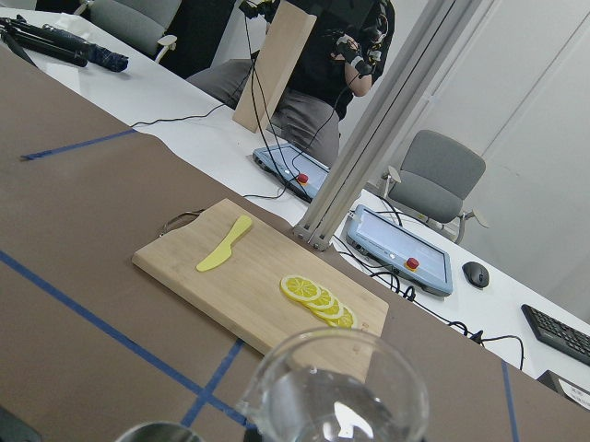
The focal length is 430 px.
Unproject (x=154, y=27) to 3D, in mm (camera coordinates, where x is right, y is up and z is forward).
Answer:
(-810, 1102, 2434)

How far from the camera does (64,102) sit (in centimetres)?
78.5

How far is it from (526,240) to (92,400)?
2.669 meters

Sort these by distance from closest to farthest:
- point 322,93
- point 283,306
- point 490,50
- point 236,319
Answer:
point 236,319 → point 283,306 → point 322,93 → point 490,50

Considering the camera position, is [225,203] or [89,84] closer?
[225,203]

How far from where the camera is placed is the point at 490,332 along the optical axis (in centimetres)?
103.0

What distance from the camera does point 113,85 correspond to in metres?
1.206

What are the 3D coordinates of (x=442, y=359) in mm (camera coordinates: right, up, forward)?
(230, -221, 672)

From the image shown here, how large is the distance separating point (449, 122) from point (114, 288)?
2.306 meters

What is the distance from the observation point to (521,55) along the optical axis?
7.236 ft

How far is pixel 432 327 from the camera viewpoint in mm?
735

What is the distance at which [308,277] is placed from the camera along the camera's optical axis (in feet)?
2.153

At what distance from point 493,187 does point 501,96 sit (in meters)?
0.516

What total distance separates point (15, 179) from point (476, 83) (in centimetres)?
231.7

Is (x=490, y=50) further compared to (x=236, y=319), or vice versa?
(x=490, y=50)

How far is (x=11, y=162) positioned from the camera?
1.931 feet

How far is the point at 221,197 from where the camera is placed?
0.762 meters

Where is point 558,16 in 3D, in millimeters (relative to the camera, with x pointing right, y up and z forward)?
(1298, 1010, 2099)

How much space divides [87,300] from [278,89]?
1.046m

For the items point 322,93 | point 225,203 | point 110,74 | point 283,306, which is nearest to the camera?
point 283,306

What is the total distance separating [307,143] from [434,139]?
1.017m

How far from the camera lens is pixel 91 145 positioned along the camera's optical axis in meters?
0.713

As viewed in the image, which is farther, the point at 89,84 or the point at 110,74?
the point at 110,74
